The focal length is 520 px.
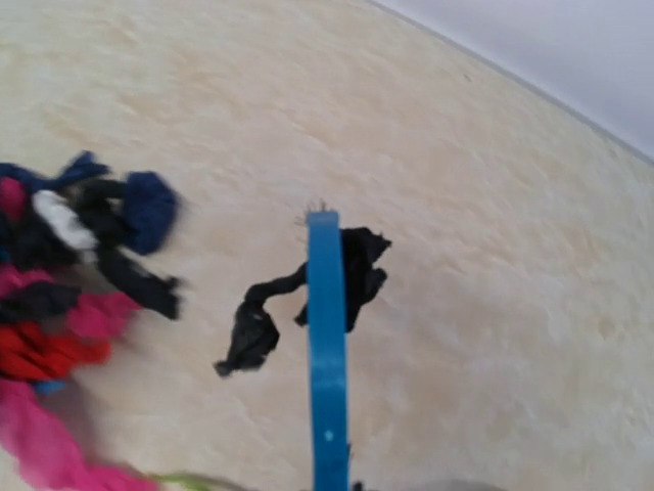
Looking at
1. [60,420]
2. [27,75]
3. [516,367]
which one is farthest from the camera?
[27,75]

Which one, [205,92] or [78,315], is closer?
[78,315]

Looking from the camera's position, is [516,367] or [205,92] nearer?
[516,367]

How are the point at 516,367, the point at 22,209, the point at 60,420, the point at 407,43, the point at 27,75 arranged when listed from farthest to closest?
1. the point at 407,43
2. the point at 27,75
3. the point at 516,367
4. the point at 22,209
5. the point at 60,420

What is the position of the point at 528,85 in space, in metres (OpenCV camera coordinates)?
(0.223, -0.173, 0.527)

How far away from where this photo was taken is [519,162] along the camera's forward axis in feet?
1.475

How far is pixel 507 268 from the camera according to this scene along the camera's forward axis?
1.253ft

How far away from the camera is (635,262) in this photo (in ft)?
1.381

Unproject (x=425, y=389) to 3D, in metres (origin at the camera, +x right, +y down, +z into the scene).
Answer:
(0.065, 0.089, 0.316)

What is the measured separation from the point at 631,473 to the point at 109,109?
1.520ft

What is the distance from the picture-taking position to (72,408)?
0.261m

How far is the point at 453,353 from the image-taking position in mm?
334

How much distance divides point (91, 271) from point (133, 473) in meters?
0.123

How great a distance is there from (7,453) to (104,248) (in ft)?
0.420

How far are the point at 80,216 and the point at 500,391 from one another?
0.943 ft

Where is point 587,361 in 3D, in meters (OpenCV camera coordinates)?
(0.195, 0.085, 0.354)

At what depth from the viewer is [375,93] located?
1.480 ft

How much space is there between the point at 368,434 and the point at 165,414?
0.116 m

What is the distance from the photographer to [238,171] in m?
0.371

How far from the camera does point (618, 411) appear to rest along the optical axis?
0.338m

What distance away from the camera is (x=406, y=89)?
46.5 centimetres

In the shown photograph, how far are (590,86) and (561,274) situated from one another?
249 millimetres
